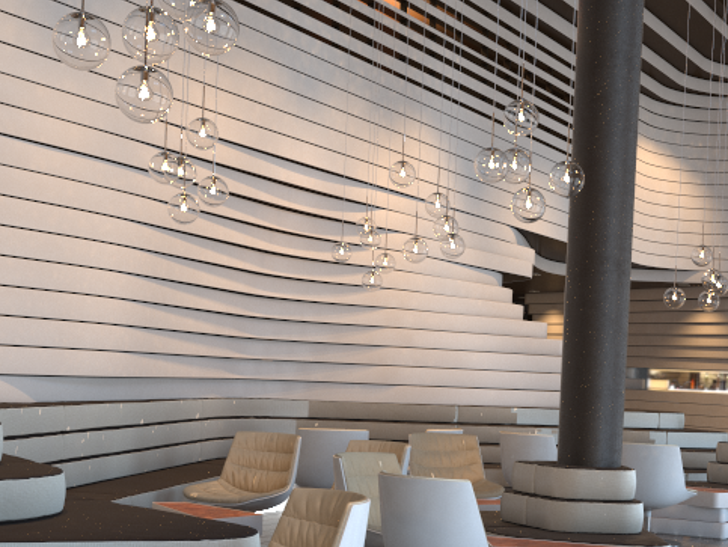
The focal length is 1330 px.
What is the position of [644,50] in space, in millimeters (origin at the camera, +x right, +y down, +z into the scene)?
(3645, -2884, 17454)

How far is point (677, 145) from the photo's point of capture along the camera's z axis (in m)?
19.3

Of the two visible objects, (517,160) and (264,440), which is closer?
(517,160)

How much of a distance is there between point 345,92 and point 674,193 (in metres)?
8.81

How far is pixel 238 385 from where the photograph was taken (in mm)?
12016

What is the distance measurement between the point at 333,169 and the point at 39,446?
14.4 feet

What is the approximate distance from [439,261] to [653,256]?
6.65m

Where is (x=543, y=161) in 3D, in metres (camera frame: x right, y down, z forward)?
(2.10, -1.29, 15.64)

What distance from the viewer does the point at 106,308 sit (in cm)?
918

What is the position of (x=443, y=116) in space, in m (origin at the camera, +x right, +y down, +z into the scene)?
(0.80, -1.54, 13.42)

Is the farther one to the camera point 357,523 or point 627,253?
point 627,253

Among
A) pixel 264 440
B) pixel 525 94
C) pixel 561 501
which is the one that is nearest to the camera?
pixel 561 501

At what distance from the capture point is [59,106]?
8.79 m

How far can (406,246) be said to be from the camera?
28.7 feet

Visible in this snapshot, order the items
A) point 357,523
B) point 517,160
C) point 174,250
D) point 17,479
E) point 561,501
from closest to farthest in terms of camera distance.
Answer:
point 357,523 < point 17,479 < point 517,160 < point 561,501 < point 174,250

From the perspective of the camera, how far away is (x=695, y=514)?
33.6 ft

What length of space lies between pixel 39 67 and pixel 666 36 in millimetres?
10481

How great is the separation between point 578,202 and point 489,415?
5423 millimetres

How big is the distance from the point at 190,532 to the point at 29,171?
4.14 metres

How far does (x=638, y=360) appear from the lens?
847 inches

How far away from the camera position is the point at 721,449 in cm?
1132

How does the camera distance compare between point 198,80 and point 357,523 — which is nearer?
point 357,523

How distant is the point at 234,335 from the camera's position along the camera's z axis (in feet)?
37.4
